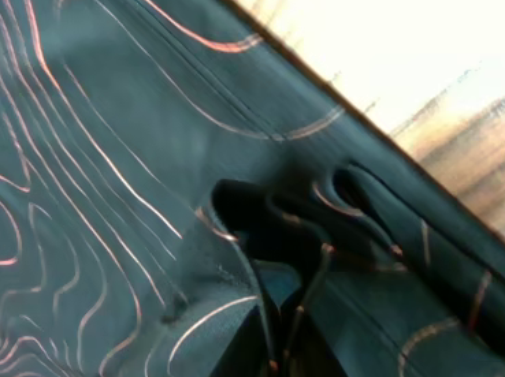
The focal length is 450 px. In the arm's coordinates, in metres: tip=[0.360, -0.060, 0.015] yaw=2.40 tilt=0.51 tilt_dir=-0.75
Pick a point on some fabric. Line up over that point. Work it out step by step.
Fabric: at (197, 256)
Going straight down, the gripper lands at: (323, 268)
Gap right in the image ~ -0.044 m
Gap up in the image ~ -0.013 m (measured in the arm's xy plane; from this camera angle, the point appears above the landing spot)
Image right, in the arm's axes = (cos(yaw), sin(yaw)) = (cos(2.40), sin(2.40)) = (-0.737, 0.675)
Image up, in the arm's axes = (-sin(yaw), cos(yaw)) = (-0.675, -0.737)
Move = gap right * image right + gap up * image up = -0.044 * (-0.737, 0.675) + (-0.013) * (-0.675, -0.737) = (0.041, -0.020) m
Goal = tip + move = (0.360, -0.060) + (0.041, -0.020) = (0.401, -0.080) m
Distance to move = sqrt(0.041**2 + (-0.020)**2) = 0.046 m
Lined up before moving (within 0.02 m)? 0.046 >= 0.02, so no
